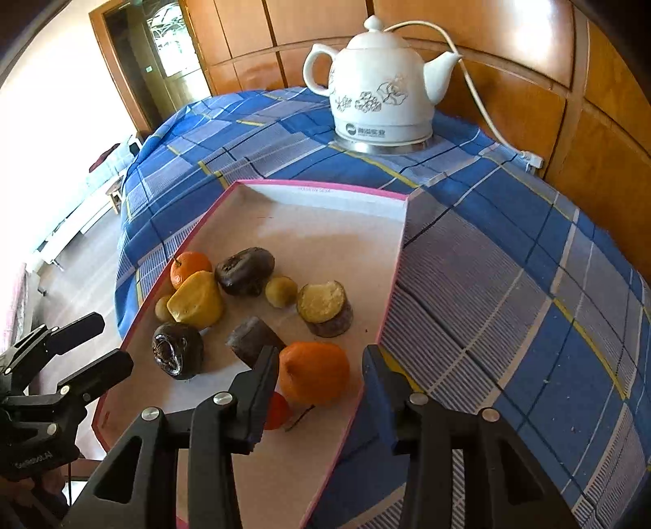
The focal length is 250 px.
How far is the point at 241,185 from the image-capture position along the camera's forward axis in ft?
0.842

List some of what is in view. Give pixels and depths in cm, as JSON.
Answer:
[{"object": "tray", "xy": [317, 191], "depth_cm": 23.0}]

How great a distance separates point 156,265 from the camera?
9.73 inches

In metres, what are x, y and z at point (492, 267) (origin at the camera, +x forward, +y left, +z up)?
(0.184, -0.153, 0.015)

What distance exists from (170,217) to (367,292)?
0.261m

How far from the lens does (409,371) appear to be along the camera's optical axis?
0.502 feet

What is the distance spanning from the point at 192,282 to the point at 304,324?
9.0 cm

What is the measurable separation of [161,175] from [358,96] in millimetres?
417

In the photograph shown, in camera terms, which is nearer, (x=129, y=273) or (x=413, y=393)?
(x=413, y=393)

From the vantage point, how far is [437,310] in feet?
0.566

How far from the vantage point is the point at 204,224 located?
0.231 metres

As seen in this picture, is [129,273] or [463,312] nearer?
[463,312]

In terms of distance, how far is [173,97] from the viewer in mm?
2599

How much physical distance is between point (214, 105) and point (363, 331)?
2.784 feet

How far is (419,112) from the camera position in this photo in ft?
0.798

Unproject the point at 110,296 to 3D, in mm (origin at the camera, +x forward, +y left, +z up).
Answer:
(1031, 1173, -71)

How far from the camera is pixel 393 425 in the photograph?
0.068m

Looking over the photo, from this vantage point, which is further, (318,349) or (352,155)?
(352,155)
